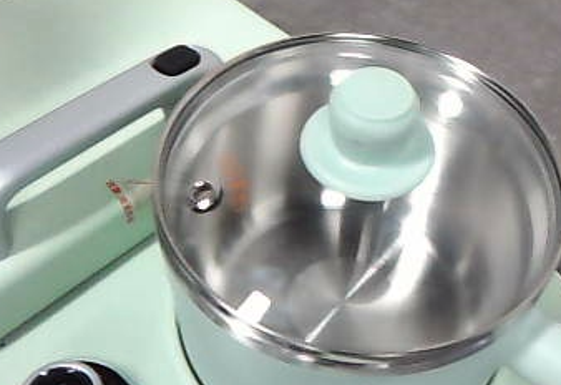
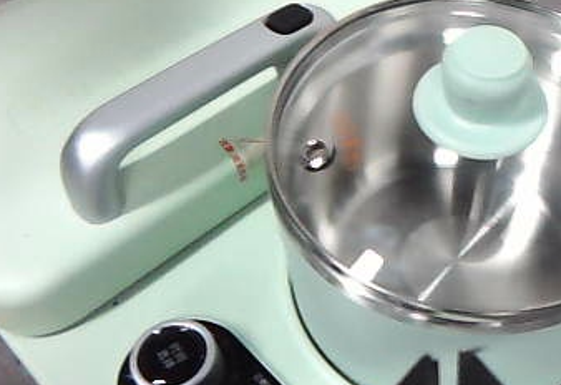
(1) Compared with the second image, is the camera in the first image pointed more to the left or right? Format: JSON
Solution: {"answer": "right"}
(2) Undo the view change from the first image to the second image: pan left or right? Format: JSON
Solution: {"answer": "right"}
